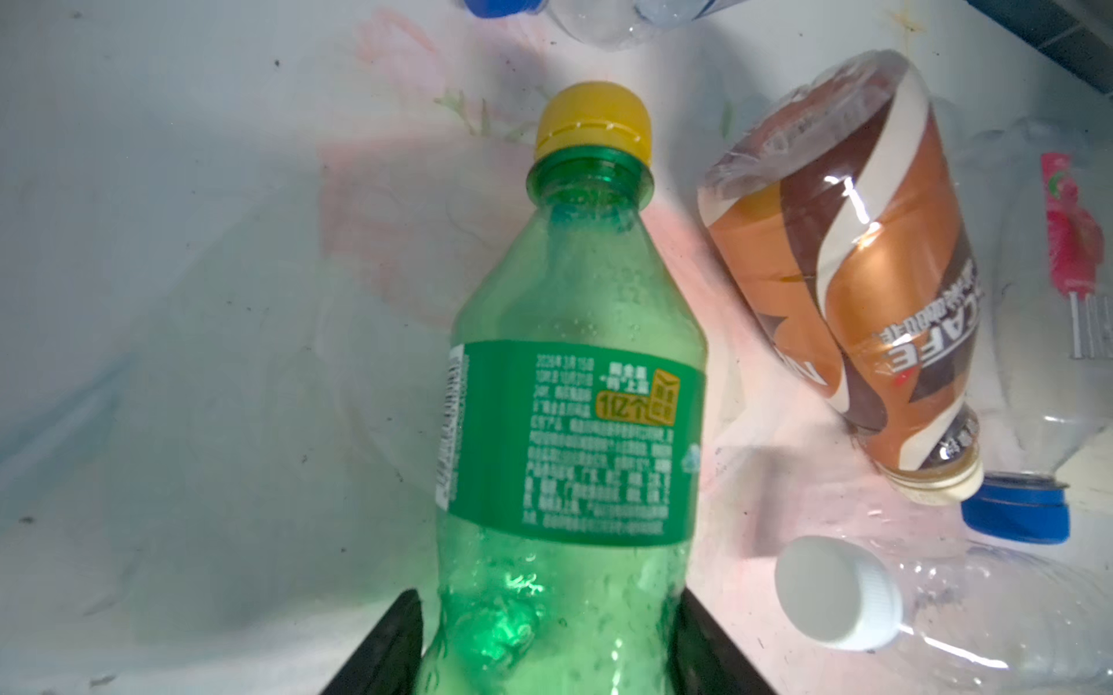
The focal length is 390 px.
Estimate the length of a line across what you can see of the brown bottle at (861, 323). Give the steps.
True size ~ 15.8 cm
Edge pixels: (796, 89), (910, 497)
Size in pixels = sqrt((910 - 796)**2 + (497 - 89)**2) = 424 px
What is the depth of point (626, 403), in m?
0.070
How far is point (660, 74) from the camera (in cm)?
15.1
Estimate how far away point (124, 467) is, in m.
0.093
